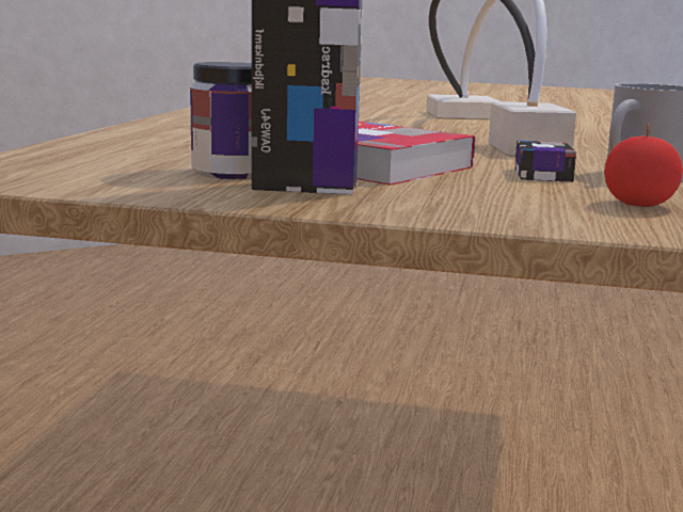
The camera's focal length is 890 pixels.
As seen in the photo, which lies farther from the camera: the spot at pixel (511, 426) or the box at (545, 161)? the spot at pixel (511, 426)
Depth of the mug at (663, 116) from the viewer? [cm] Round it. 80 centimetres
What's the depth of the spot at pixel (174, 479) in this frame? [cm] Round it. 210 centimetres
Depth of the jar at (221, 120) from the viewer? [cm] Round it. 75 centimetres
